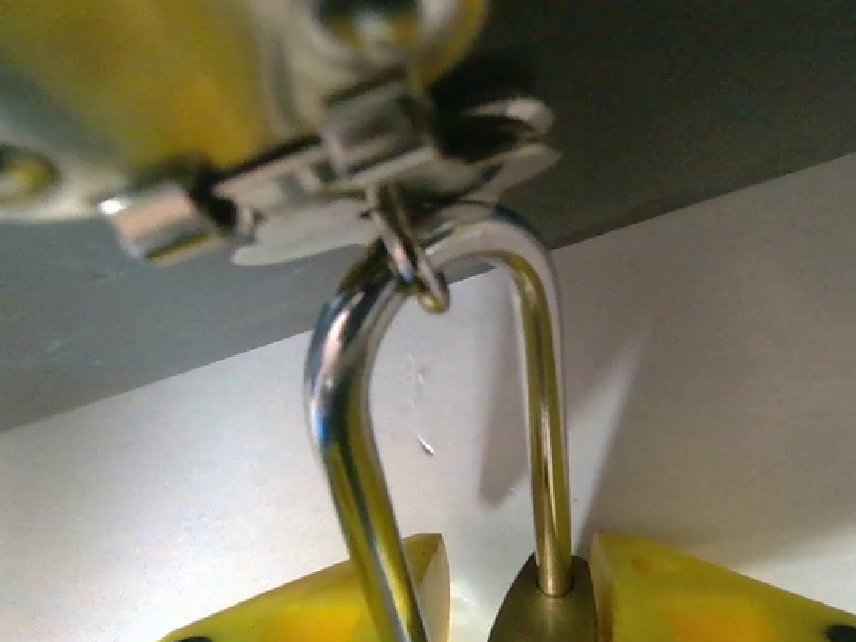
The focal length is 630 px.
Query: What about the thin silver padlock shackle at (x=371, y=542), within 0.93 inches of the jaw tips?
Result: Nope.
